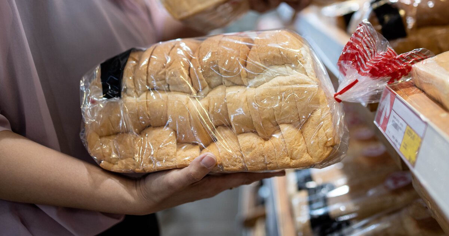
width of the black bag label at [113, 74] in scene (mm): 25
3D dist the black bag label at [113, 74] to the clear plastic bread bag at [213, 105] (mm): 118
